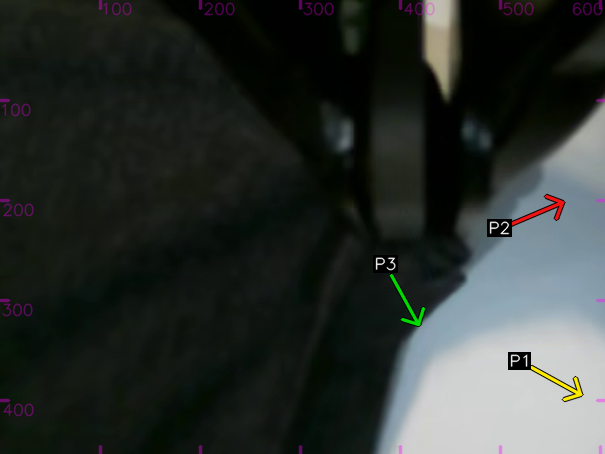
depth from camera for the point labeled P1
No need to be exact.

The depth is 17 cm.

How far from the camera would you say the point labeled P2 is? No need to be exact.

17 cm, roughly.

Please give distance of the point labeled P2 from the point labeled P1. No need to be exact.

Somewhere around 5 cm.

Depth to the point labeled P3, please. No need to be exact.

17 cm, roughly.

